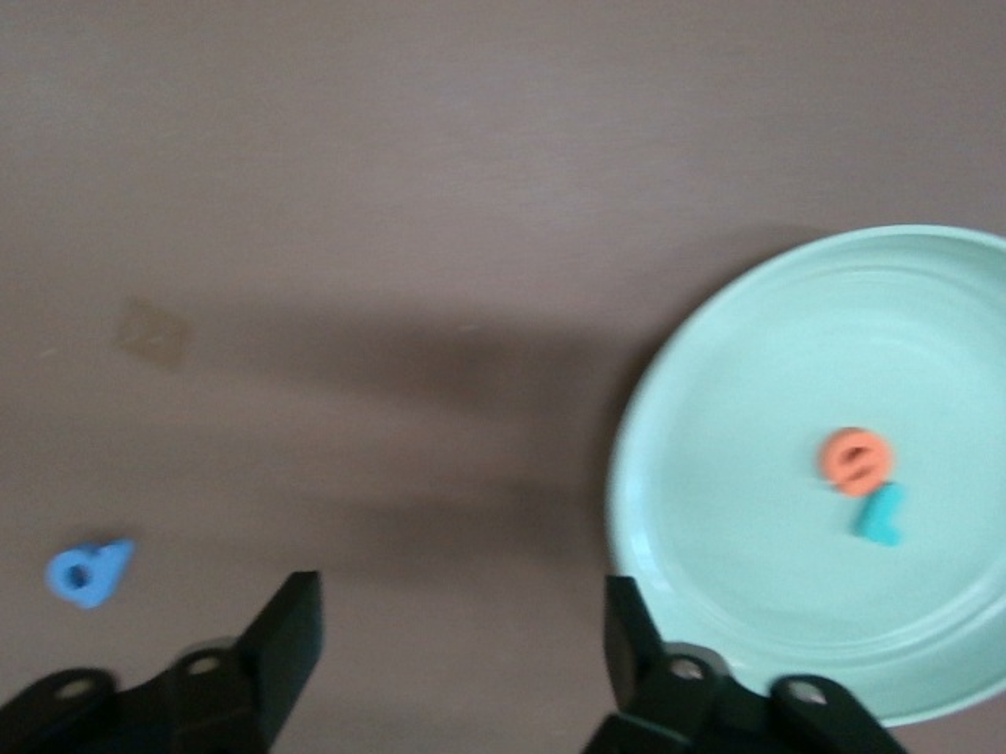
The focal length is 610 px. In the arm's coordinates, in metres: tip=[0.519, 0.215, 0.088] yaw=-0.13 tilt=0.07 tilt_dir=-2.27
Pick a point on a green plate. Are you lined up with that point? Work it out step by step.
Green plate: pixel (739, 472)
Spot straight below the gripper: (487, 483)
Offset right in the picture ≈ 0.102 m
Offset up in the picture ≈ 0.007 m
Picture right, in the arm's axes = (cos(yaw), sin(yaw)) = (cos(-0.13), sin(-0.13)) = (0.992, -0.130)
Picture up, in the arm's axes = (-sin(yaw), cos(yaw)) = (0.130, 0.992)
Move = offset right * picture right + offset up * picture up = 0.102 * (0.992, -0.130) + 0.007 * (0.130, 0.992) = (0.102, -0.006) m
Goal = tip + move = (0.519, 0.215) + (0.102, -0.006) = (0.621, 0.209) m
Distance to move = sqrt(0.102^2 + (-0.006)^2) = 0.102 m
Lined up (within 0.02 m)? 0.102 >= 0.02, so no
